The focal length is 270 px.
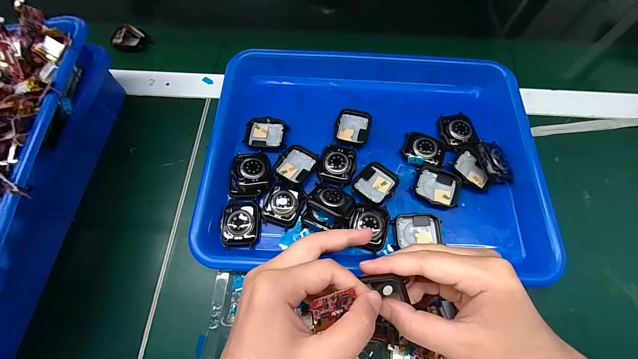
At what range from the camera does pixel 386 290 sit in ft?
0.587

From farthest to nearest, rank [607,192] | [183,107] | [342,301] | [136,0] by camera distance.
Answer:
[136,0], [183,107], [607,192], [342,301]

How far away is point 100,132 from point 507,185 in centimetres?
44.2

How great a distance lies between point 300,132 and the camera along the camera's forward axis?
29.9cm

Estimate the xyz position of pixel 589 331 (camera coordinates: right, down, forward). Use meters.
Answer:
(0.254, 0.143, 0.254)

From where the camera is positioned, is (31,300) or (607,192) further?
(607,192)

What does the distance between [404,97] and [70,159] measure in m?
0.359

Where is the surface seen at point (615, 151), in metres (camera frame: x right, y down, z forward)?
(0.338, -0.032, 0.308)

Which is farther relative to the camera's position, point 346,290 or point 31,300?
point 31,300

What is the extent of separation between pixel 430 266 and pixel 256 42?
5.800 ft

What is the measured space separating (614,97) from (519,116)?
165mm

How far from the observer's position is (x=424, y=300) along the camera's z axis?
23.3 centimetres

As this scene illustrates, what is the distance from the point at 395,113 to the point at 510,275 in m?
0.208

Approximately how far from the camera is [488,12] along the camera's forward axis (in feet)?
5.541

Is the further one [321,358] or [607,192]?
[607,192]

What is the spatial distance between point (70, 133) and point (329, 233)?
26.1 cm

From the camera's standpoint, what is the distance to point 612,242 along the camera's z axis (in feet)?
0.909

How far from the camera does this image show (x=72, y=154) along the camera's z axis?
262 millimetres

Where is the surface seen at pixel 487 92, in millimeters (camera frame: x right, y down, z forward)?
(199, -103, 320)

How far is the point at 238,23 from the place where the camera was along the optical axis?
205.6 centimetres

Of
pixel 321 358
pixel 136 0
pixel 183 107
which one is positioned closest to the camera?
pixel 321 358

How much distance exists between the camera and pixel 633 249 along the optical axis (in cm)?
27.3

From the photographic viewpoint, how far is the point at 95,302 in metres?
0.337
